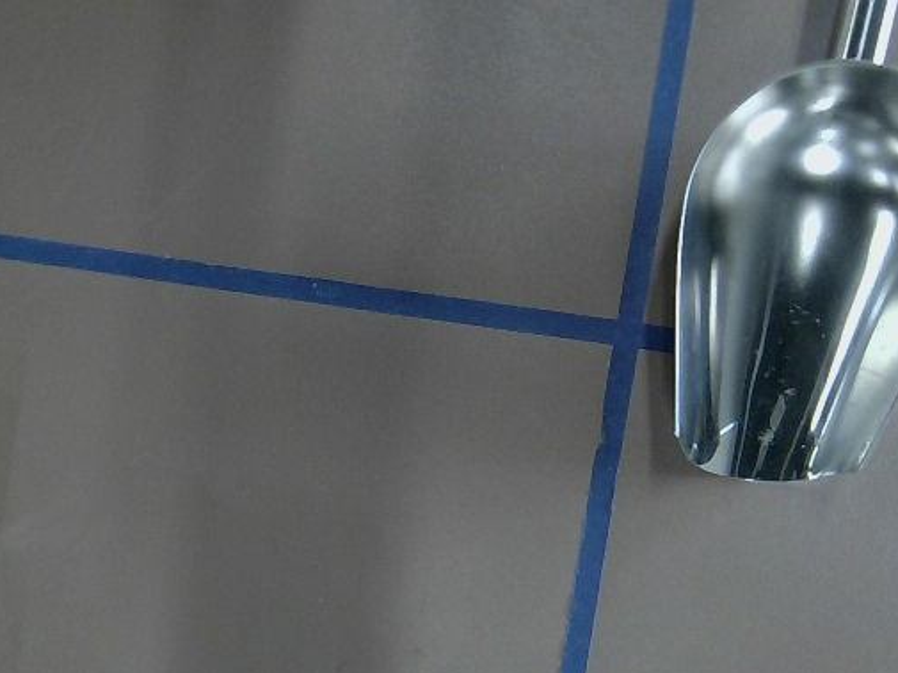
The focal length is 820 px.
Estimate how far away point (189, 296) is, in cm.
33.7
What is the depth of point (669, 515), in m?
0.324
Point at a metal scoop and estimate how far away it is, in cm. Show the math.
Position in the image: (799, 266)
Edge pixels: (816, 63), (816, 479)
Span in pixels = 479 - 63 = 416 px
True span ≈ 14.4 cm
Distance from the camera = focal length · true span / span in pixels = 820 · 14.4 / 416 = 28.4 cm
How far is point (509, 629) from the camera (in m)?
0.330
